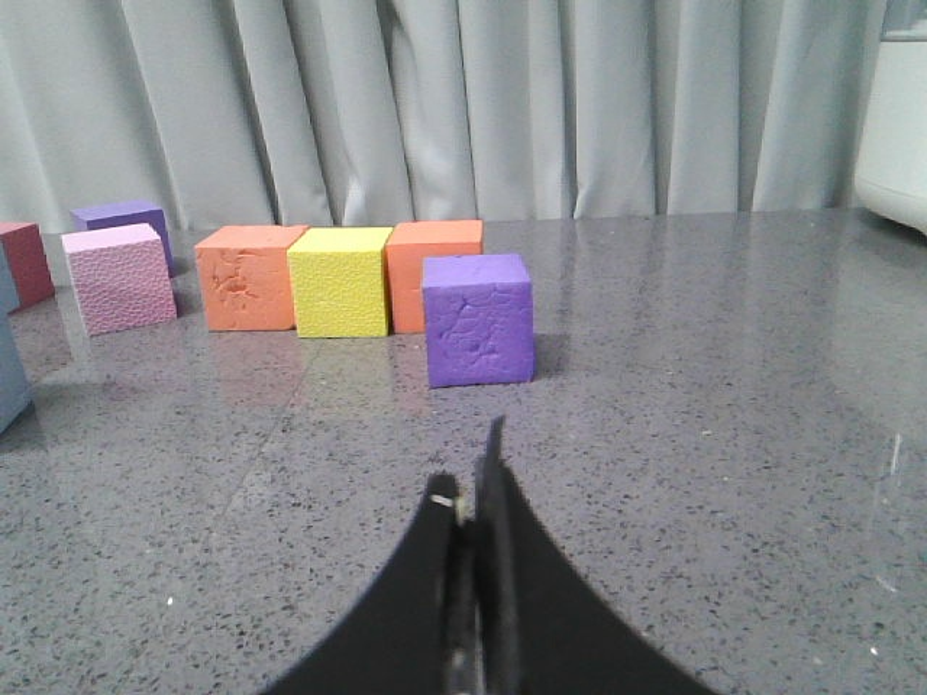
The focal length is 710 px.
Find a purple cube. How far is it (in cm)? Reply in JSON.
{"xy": [478, 296], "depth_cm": 37.4}
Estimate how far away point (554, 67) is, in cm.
70.9
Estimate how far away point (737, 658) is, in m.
0.215
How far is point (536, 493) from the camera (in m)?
0.297
